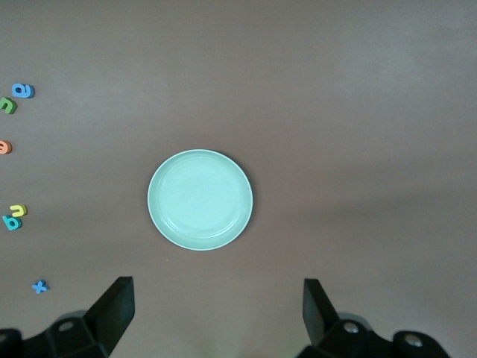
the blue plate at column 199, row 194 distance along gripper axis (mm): 402
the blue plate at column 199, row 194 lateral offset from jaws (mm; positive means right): -65
